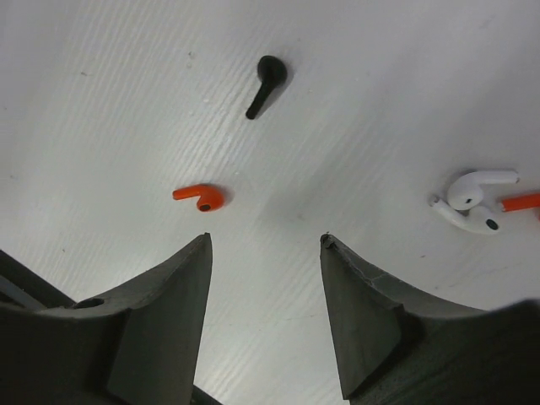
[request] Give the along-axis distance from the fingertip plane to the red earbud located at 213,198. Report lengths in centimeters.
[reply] 4 centimeters
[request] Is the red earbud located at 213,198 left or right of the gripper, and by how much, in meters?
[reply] left by 0.03 meters
